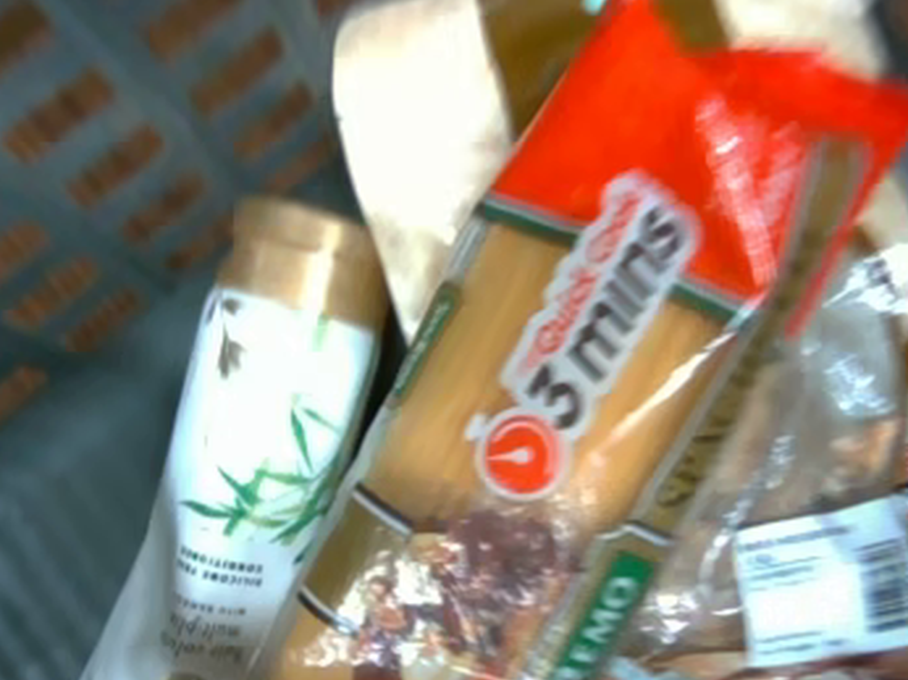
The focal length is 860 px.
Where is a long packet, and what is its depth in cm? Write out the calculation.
Position in the image: (662, 219)
Endpoints: (380, 417), (652, 572)
Size in the image = √((652 − 380)² + (572 − 417)²) = 313 px
Actual size ≈ 7.3 cm
Depth = focal length × actual size / size in the image = 860 × 7.3 / 313 = 20.1 cm
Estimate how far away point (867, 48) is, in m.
0.247
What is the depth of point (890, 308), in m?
0.230
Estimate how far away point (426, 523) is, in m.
0.196
